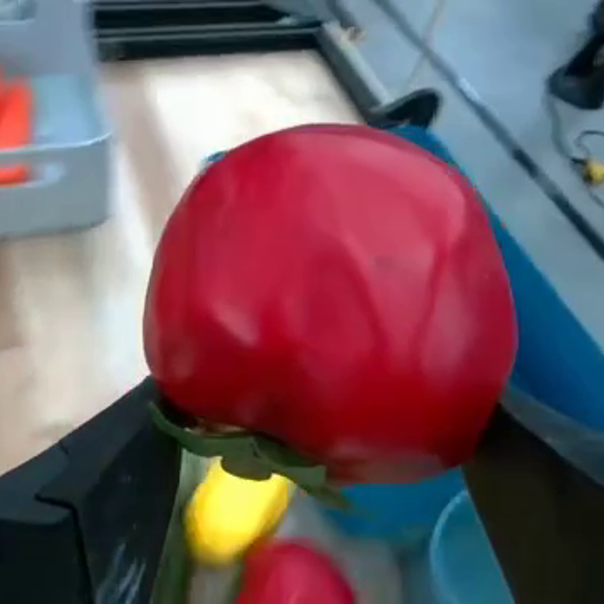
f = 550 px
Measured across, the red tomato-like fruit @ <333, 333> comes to 60 mm.
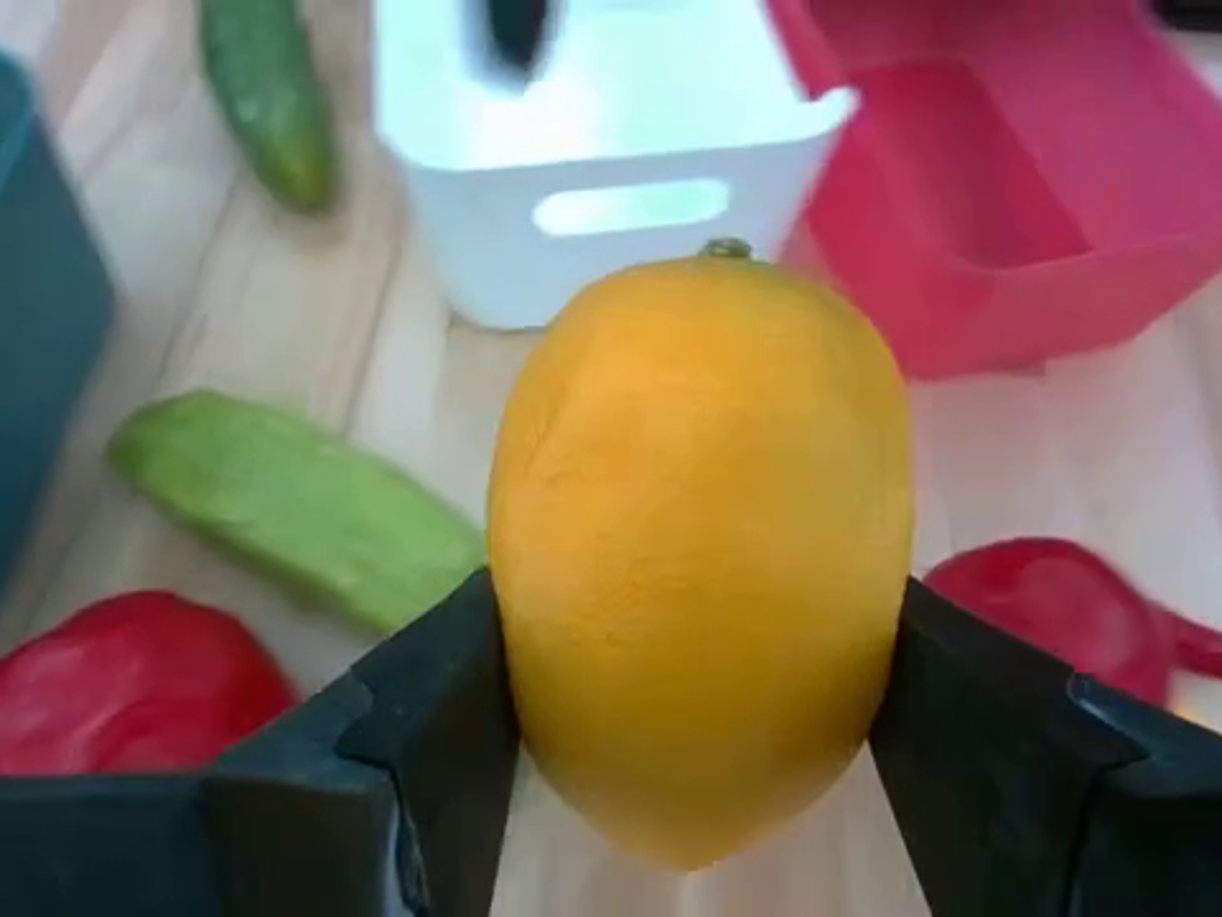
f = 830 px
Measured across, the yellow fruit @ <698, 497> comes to 46 mm.
